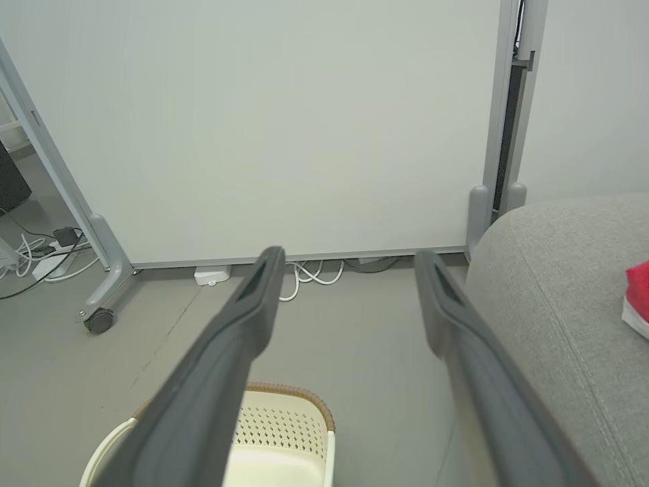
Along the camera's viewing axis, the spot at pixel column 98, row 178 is 0.82 m out.
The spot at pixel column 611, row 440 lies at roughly 0.19 m from the camera.
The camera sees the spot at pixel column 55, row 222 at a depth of 1.59 m.
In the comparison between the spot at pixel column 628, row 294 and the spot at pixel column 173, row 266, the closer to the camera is the spot at pixel column 628, row 294.
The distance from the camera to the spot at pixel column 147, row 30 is 0.62 m.
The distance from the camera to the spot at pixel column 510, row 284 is 0.35 m.
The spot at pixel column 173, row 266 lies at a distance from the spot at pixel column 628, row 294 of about 0.98 m.
